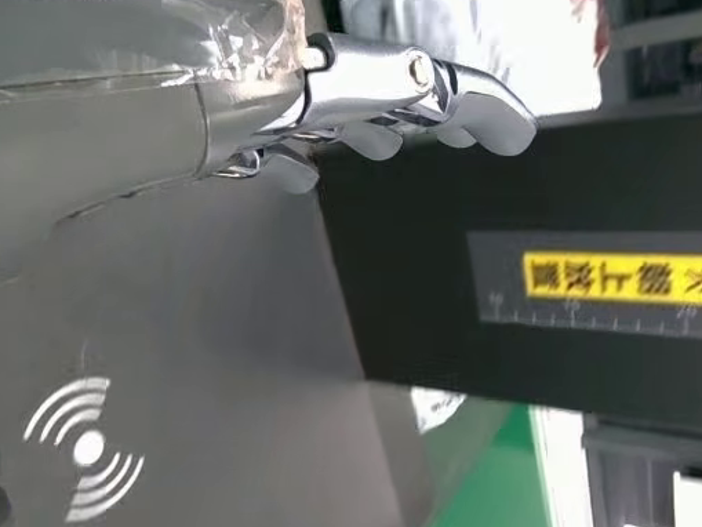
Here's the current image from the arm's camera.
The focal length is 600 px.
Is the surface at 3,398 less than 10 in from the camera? yes
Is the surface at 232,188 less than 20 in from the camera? yes
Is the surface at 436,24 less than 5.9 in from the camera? no
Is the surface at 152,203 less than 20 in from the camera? yes
